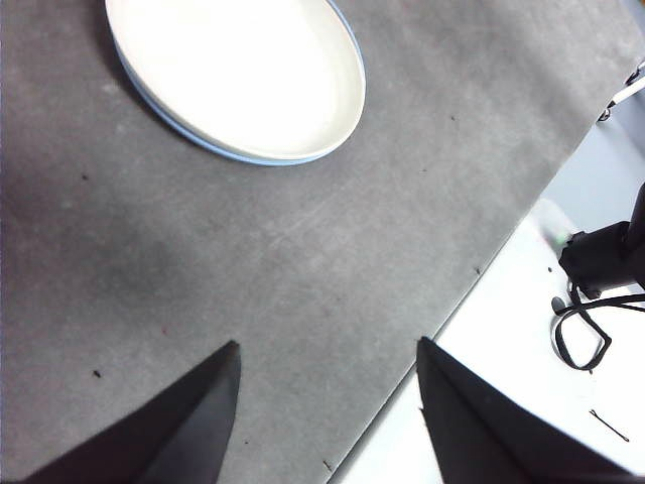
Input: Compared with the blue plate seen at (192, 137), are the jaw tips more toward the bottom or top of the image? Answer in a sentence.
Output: The jaw tips are nearer the bottom of the image than the blue plate seen at (192, 137).
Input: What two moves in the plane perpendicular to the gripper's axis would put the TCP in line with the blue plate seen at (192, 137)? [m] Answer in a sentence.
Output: In the gripper frame, pointing the fingers straight at the blue plate seen at (192, 137) calls for a shift of 0.097 meters to the left and 0.027 meters up.
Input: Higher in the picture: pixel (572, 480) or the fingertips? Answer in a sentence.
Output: The fingertips are higher in the picture.
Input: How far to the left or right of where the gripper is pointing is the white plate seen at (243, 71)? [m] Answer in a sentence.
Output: Centering the tool tip on the white plate seen at (243, 71) calls for a sideways translation of 0.071 meters to the left.
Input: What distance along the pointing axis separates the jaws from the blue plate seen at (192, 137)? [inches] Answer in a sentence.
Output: The blue plate seen at (192, 137) lies ahead of the gripper tips, along the gripper axis, by 8.8 inches.
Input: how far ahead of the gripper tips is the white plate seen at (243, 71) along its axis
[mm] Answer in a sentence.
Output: The fingertips would draw level with the white plate seen at (243, 71) after a forward move of 289 millimeters.
